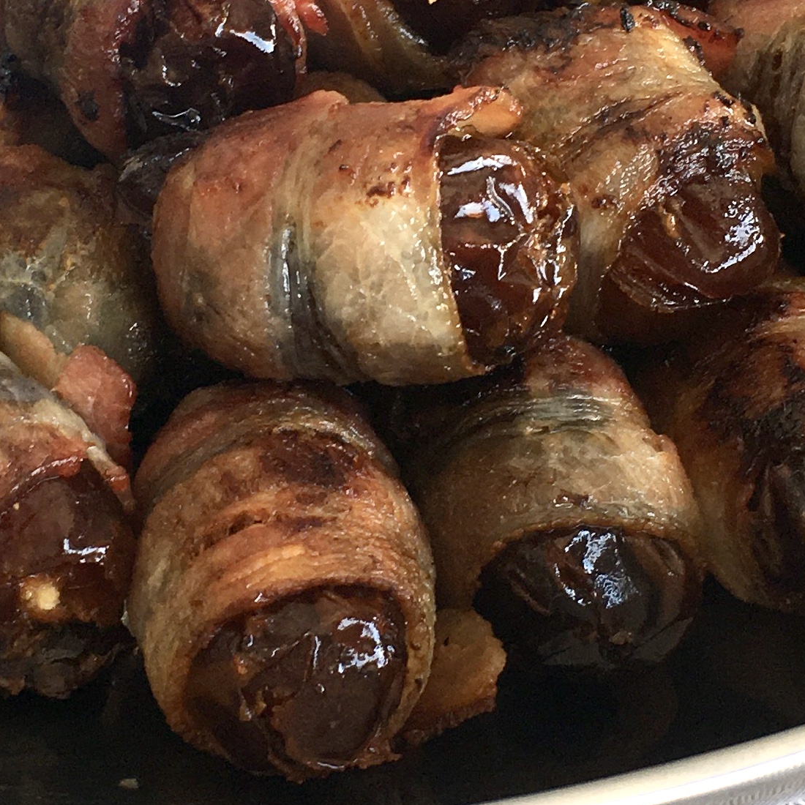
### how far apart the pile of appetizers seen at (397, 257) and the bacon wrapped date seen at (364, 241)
4 mm

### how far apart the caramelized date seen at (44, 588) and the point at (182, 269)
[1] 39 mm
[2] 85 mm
1

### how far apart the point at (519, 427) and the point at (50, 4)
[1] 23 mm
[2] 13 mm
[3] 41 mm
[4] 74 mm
4

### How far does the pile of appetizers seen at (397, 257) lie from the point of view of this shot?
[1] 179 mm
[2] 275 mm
2

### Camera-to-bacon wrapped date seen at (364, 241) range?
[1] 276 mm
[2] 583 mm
1

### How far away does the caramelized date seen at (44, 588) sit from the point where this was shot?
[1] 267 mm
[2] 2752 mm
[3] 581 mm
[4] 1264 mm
1

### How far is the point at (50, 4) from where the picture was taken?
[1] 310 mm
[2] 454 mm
1

